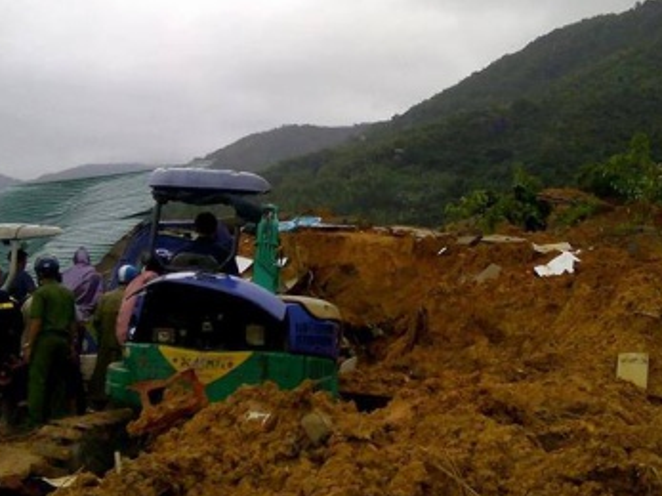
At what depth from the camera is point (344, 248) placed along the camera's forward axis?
12.4 metres

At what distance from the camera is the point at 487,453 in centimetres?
392

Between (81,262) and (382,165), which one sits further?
(382,165)

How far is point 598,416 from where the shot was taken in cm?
470

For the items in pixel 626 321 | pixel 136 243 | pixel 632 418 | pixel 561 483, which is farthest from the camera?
pixel 136 243

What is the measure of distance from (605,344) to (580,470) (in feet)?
12.0

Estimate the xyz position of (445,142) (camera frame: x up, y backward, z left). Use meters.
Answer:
(5.99, -47.40, -6.49)

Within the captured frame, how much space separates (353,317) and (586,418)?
6145 millimetres

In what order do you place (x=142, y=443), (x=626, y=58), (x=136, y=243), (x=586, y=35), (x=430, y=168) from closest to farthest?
(x=142, y=443)
(x=136, y=243)
(x=430, y=168)
(x=626, y=58)
(x=586, y=35)

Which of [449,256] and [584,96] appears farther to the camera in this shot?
[584,96]

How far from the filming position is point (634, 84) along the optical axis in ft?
162

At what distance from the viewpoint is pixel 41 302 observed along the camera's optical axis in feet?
23.0

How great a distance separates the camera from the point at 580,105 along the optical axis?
47093mm

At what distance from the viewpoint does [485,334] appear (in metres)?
8.74

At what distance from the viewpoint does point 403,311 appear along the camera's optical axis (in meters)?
10.6

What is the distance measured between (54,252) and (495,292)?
1085 centimetres

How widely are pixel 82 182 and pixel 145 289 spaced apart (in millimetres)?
16701

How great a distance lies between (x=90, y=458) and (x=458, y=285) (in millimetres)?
5278

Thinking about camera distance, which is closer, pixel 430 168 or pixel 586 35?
pixel 430 168

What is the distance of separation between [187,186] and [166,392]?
252 cm

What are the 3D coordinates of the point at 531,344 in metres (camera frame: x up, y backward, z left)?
(-0.93, -8.10, -1.95)

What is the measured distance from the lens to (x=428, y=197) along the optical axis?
37.5m

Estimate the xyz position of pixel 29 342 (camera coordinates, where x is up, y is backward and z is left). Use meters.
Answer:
(-0.76, -7.12, 2.42)
